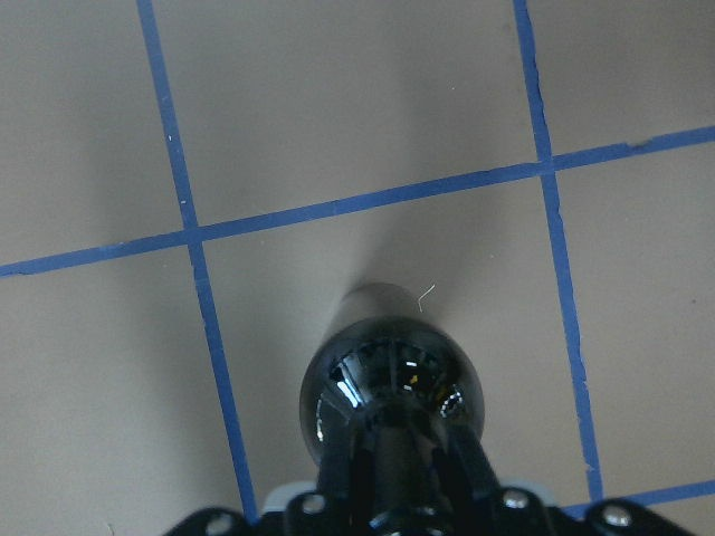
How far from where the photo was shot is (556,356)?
35.0cm

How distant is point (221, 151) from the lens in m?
0.345

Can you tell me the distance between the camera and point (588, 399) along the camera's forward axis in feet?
1.156

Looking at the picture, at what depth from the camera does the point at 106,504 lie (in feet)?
1.204

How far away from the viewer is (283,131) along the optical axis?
0.343 meters

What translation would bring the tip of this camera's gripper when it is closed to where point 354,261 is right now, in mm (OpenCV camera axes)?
(-17, -62, 189)

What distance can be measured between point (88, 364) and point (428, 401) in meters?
0.281

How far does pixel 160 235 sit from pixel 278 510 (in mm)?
268

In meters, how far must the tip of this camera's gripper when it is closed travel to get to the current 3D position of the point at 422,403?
0.022

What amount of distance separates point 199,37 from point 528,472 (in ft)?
1.213

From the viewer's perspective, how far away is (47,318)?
0.357 metres

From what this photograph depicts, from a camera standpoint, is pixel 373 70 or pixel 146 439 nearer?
pixel 373 70

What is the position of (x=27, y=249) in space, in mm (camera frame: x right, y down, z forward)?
(-232, -10, 354)

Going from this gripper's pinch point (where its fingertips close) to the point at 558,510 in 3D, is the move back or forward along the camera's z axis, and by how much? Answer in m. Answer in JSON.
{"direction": "back", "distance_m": 0.044}

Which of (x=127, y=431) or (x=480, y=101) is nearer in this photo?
(x=480, y=101)

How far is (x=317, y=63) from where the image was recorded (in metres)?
0.339

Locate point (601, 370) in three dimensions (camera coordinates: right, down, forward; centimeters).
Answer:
(16.1, 7.2, 35.1)

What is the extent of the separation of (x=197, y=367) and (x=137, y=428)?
61 millimetres

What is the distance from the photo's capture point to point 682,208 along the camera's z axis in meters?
0.341

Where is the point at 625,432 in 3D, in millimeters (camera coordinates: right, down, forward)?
(179, 116, 354)

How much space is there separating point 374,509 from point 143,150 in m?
0.305

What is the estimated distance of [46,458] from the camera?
36.5 cm

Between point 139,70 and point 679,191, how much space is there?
1.205 feet

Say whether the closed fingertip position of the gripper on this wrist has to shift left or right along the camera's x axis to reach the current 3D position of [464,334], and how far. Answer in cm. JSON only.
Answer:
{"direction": "right", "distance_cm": 5.7}
